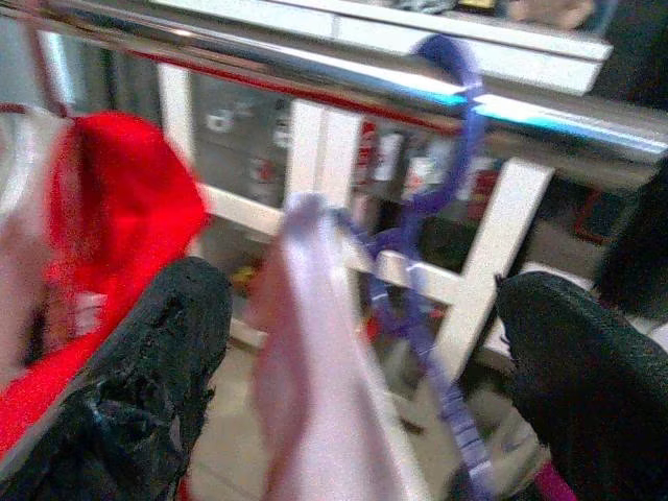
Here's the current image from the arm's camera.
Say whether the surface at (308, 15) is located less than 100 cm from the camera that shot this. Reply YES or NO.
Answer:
YES
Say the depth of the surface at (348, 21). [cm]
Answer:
60.4 cm
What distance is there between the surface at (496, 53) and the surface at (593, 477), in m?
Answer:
0.566 m
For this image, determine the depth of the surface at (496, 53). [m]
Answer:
0.534 m
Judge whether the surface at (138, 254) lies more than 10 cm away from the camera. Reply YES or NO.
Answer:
YES
